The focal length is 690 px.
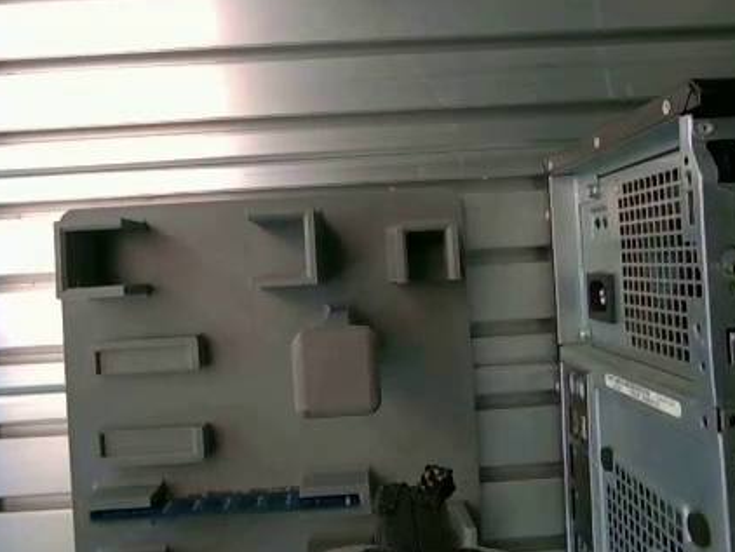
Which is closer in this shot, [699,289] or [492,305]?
[699,289]

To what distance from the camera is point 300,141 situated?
37.9cm

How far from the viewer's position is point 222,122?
1.242 ft

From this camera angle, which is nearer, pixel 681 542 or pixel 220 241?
pixel 681 542

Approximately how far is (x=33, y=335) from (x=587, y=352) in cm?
29.3

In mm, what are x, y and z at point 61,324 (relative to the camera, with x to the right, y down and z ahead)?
(-167, 26, 377)

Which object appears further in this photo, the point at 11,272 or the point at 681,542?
the point at 11,272

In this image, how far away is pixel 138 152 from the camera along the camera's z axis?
1.241 ft

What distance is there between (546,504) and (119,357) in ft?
0.798

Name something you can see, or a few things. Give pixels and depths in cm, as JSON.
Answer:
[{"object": "fixture", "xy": [215, 289], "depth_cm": 37.3}, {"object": "open case", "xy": [648, 338], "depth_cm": 29.2}, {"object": "ram", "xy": [222, 502], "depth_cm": 36.2}]

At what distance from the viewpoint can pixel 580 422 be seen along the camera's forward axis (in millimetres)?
347

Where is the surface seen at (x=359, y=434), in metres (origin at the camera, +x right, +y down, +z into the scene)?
(-0.004, 0.085, 0.376)

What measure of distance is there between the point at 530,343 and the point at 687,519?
0.513ft

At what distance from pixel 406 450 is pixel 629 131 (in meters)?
0.205

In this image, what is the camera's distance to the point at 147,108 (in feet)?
1.240

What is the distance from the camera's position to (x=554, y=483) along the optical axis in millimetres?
383

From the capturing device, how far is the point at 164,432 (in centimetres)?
36.3

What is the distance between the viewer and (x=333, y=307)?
37.5cm
